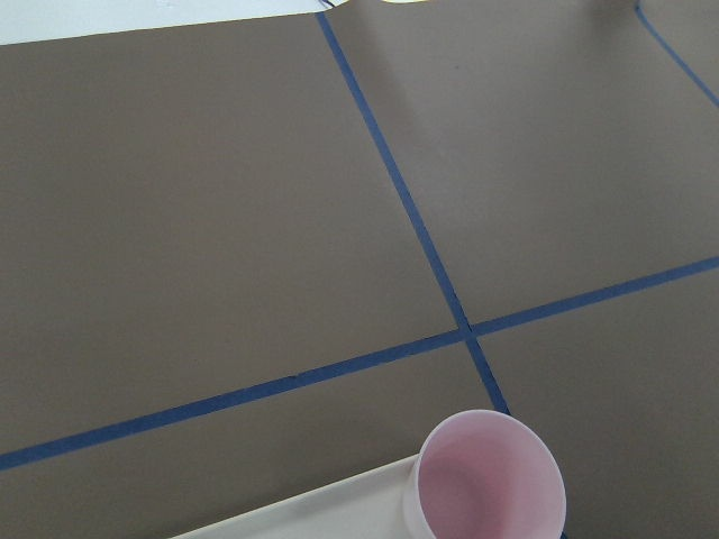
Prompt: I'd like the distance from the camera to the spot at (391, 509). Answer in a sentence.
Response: Seen from the camera, the spot at (391, 509) lies at a depth of 12.8 inches.

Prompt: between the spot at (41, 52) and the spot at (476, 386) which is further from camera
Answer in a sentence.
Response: Between the spot at (41, 52) and the spot at (476, 386), the greater distance from the camera belongs to the spot at (41, 52).

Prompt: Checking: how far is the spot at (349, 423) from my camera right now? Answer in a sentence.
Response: The distance between the lens and the spot at (349, 423) is 13.8 inches.

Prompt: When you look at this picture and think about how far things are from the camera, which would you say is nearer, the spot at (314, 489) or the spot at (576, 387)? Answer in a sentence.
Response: In the comparison between the spot at (314, 489) and the spot at (576, 387), the closer to the camera is the spot at (314, 489).

